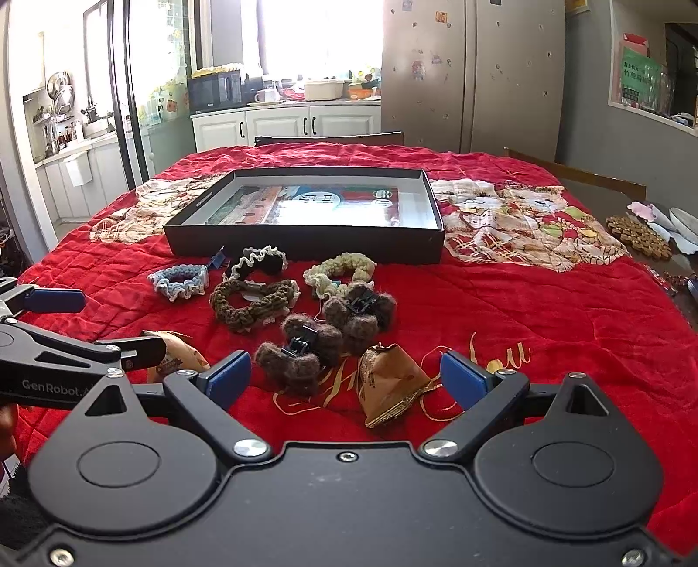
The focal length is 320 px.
Input: distance from camera to the surface at (429, 125)?
Output: 1.42 metres.
Input: Depth reading at the surface at (362, 395)?
Output: 0.19 metres.
Input: The surface at (188, 90) or the surface at (258, 208): which one is nearer the camera?
Output: The surface at (258, 208).
Input: Between the surface at (100, 116) and the surface at (454, 363), what's closest to the camera?
Output: The surface at (454, 363).
Input: For this image, determine the depth of the surface at (189, 70).
Output: 1.94 metres.
